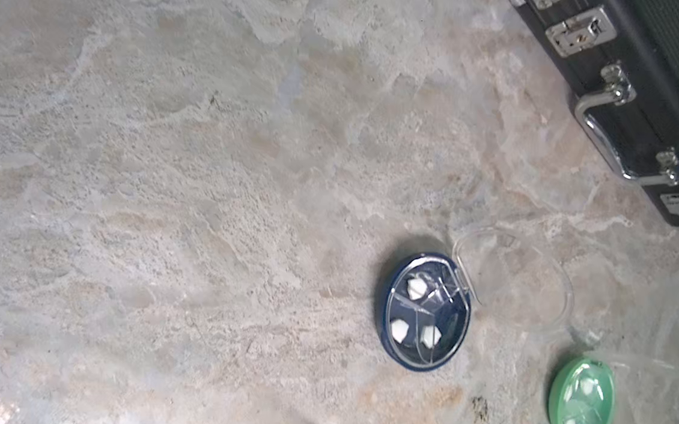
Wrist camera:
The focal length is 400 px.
The surface at (341, 191) and the surface at (512, 414): which is further from the camera? Answer in JSON.
=> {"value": "surface at (512, 414)"}
dist the surface at (202, 47) to the surface at (397, 391), in millimetres? No need to be exact. Answer in JSON.
=> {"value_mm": 240}
Depth estimate for the surface at (250, 54), please. (in millimetres) No need to be exact. Answer in JSON.
=> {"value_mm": 237}
Could you estimate how far the surface at (62, 177) is from the camera, in millimetres? No need to be exact. Answer in JSON.
=> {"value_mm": 188}
Kindly provide the distance between the surface at (250, 54) and the surface at (381, 416). (in millimetres) No need to be exact. Answer in JSON.
=> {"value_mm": 233}
Please determine how far apart the surface at (512, 414) and the surface at (341, 191) are. (in millimetres) No need to be exact. Answer in JSON.
=> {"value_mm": 227}
Please determine whether the surface at (397, 391) is closer to the camera than the surface at (202, 47). Answer in JSON.
=> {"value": false}
